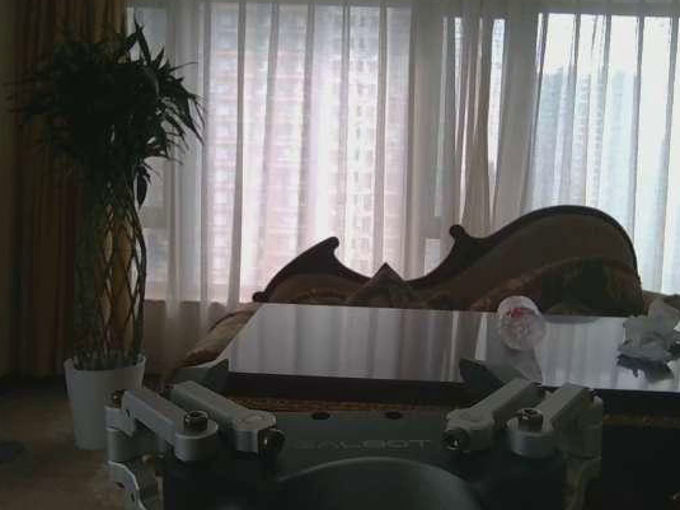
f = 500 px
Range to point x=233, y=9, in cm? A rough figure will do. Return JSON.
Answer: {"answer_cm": 268}
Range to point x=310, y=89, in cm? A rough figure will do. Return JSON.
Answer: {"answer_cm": 273}
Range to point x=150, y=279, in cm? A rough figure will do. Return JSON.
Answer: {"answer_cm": 278}
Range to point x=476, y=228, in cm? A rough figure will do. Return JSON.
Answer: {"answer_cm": 276}
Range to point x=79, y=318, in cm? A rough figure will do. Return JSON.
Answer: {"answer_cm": 197}
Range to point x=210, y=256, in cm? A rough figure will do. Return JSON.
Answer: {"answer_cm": 278}
